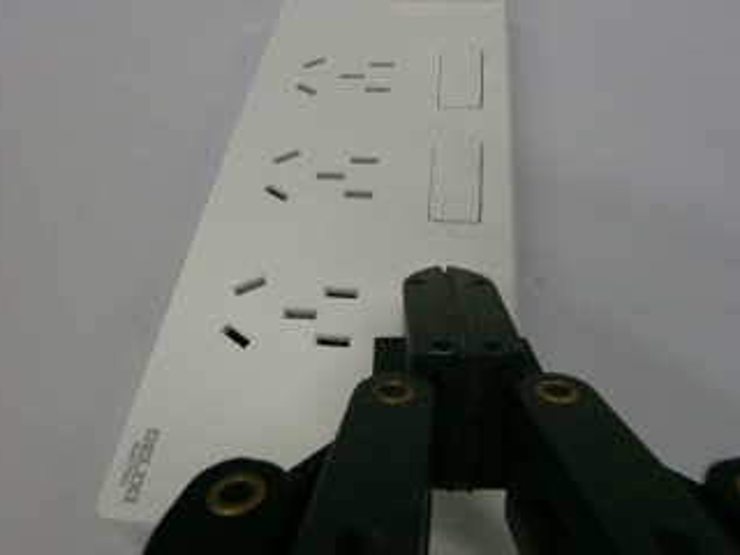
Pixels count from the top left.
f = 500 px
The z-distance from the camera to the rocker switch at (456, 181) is 138 mm.
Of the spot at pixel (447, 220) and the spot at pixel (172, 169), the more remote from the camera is the spot at pixel (172, 169).
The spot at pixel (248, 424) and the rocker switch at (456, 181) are 82 mm apart.
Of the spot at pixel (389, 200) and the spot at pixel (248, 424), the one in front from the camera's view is the spot at pixel (248, 424).
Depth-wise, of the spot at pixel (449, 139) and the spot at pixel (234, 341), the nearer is the spot at pixel (234, 341).
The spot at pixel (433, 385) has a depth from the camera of 77 mm.
